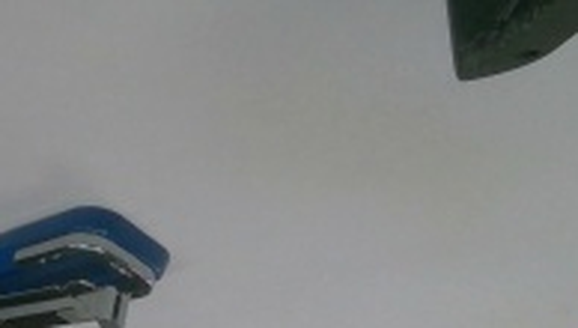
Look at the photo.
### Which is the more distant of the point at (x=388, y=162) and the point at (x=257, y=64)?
The point at (x=388, y=162)

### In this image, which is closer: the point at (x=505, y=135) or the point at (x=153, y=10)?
The point at (x=153, y=10)

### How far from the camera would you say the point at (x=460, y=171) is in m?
0.249 metres

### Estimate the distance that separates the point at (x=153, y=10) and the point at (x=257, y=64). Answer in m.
0.038 metres

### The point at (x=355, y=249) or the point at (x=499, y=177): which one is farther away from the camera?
The point at (x=355, y=249)

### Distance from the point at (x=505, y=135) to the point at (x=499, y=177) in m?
0.024 metres

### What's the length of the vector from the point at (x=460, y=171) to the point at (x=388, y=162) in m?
0.027 metres

